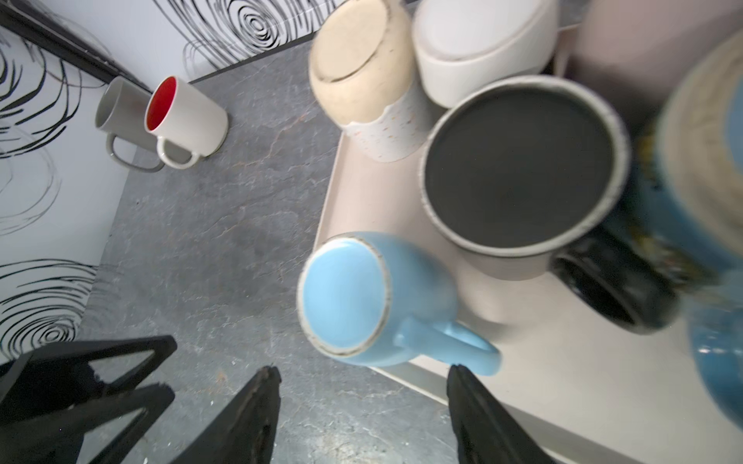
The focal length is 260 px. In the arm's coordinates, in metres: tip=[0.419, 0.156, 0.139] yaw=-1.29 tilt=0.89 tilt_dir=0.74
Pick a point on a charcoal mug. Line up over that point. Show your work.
Charcoal mug: at (523, 169)
Going straight down, the gripper lands at: (399, 362)
Offset right in the image ≈ 0.066 m
Offset up in the image ≈ 0.076 m
Image right, in the arm's axes = (cos(yaw), sin(yaw)) = (cos(-1.29), sin(-1.29)) = (0.277, -0.961)
Image up, in the arm's axes = (-sin(yaw), cos(yaw)) = (0.961, 0.277)
Move = offset right × image right + offset up × image up = 0.066 × (0.277, -0.961) + 0.076 × (0.961, 0.277) = (0.091, -0.042) m
Goal = tip + move = (0.419, 0.156) + (0.091, -0.042) = (0.510, 0.114) m
Distance to move = √(0.091² + (-0.042)²) = 0.100 m
Lined up to begin with (within 0.02 m)? 0.100 ≥ 0.02, so no
